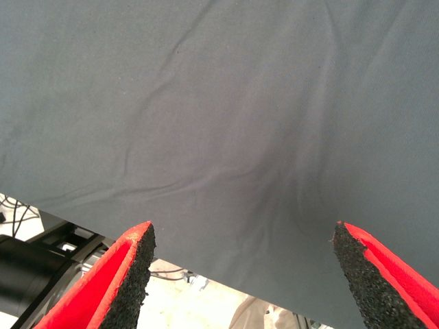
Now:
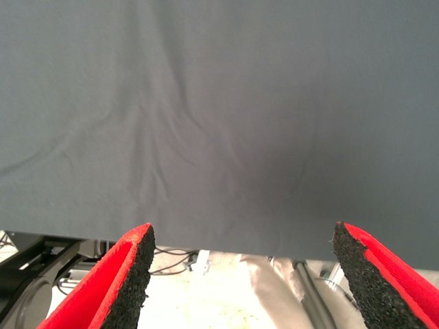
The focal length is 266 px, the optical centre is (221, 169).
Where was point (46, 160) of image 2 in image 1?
[175, 191]
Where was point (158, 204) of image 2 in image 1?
[257, 255]
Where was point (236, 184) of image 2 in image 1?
[333, 257]
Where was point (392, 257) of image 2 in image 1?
on the gripper
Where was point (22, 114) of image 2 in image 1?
[172, 148]
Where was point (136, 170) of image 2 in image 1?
[251, 221]
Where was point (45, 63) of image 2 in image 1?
[212, 113]
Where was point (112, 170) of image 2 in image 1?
[229, 215]
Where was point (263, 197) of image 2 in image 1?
hidden
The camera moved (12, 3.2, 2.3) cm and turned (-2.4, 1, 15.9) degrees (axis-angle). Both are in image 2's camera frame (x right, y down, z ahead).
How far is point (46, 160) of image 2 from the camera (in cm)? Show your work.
In image 1: (175, 191)
Lens distortion: small
Without the rotation = (175, 191) rotated by (2.4, -1, -15.9) degrees = (177, 192)
Disparity in x = 177 - 46 = 131 px
Pixels from centre = 177 - 221 = -44 px
Depth = (focal length · move right - pixels from centre · move ahead) / disparity = (266 · 12 - (-44) · 2.3) / 131 = (3192 - (-101.2)) / 131 = 3293.2 / 131 = 25.1 cm
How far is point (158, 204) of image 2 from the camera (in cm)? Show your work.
In image 1: (257, 255)
Lens distortion: small
Without the rotation = (257, 255) rotated by (2.4, -1, -15.9) degrees = (272, 231)
Disparity in x = 272 - 158 = 114 px
Pixels from centre = 272 - 221 = 51 px
Depth = (focal length · move right - pixels from centre · move ahead) / disparity = (266 · 12 - 51 · 2.3) / 114 = (3192 - 117.3) / 114 = 3074.7 / 114 = 27.0 cm
